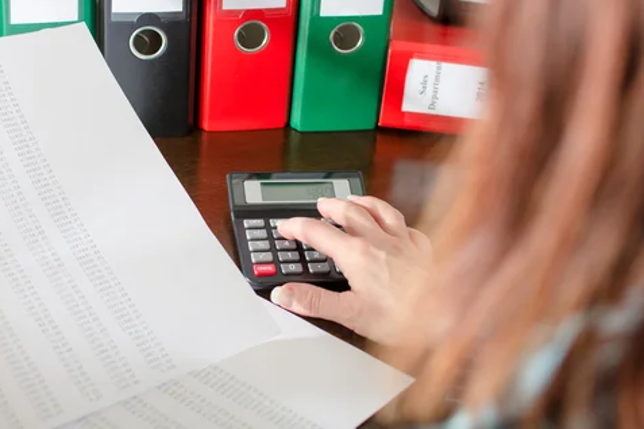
camera-to-calculator located at column 276, row 208 distance (m)	1.2
true width of the calculator located at column 276, row 208 (m)	0.1
the calculator located at column 276, row 208 to the red binder located at column 431, row 73 dist (m)	0.2
